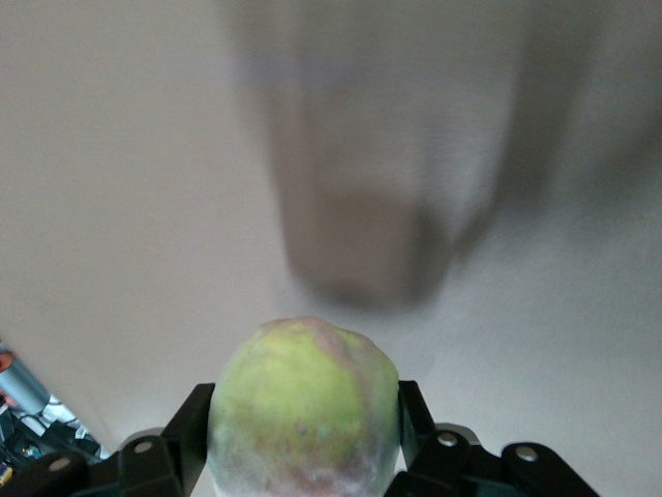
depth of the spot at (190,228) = 198 millimetres
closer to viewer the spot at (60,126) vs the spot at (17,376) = the spot at (60,126)
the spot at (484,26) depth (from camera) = 106 millimetres
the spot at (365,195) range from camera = 153 millimetres
